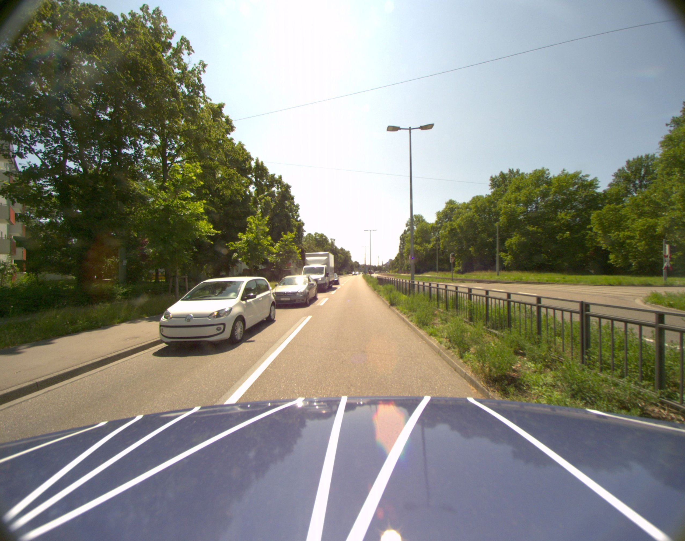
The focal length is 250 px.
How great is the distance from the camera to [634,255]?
39056mm

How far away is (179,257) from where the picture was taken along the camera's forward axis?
11000 millimetres

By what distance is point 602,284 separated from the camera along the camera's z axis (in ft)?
65.2

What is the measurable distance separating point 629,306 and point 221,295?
1616 cm

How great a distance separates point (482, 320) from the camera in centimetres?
565

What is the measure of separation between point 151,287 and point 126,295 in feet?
7.09

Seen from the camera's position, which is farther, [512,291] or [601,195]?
[601,195]

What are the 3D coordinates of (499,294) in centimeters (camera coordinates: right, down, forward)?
(1059, 160, 1645)

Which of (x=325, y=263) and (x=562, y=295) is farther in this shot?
(x=325, y=263)

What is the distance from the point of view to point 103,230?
1072 centimetres

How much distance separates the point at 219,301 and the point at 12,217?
88.4ft

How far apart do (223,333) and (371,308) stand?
23.3 feet

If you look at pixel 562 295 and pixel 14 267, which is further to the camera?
pixel 14 267

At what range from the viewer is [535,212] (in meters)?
52.1

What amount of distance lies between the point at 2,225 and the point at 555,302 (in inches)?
1671

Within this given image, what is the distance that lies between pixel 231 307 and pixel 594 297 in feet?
59.2

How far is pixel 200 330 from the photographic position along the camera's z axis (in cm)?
488

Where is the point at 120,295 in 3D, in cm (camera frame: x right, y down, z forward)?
(-1088, 121, 1208)

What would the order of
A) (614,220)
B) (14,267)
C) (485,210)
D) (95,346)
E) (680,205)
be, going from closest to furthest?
(95,346)
(14,267)
(680,205)
(614,220)
(485,210)

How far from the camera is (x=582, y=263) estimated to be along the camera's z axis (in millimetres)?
45810

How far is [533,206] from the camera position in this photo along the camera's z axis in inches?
2124

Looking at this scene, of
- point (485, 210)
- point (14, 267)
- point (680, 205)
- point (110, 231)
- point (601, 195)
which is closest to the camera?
point (110, 231)

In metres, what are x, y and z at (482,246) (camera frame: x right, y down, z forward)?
(33.90, -5.76, 58.99)
